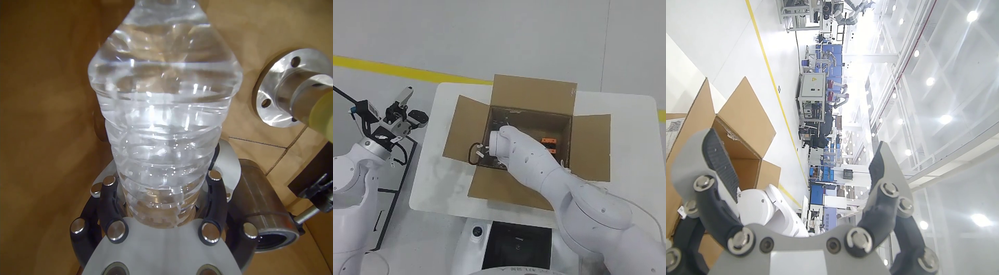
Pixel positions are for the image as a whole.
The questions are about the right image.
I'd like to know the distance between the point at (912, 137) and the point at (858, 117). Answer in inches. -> 94.4in
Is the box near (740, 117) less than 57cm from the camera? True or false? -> True
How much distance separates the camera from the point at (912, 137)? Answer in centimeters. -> 564.1cm
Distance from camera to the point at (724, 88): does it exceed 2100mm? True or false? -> False
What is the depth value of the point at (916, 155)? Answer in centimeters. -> 558.0cm
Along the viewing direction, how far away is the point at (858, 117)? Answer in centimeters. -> 735.1cm
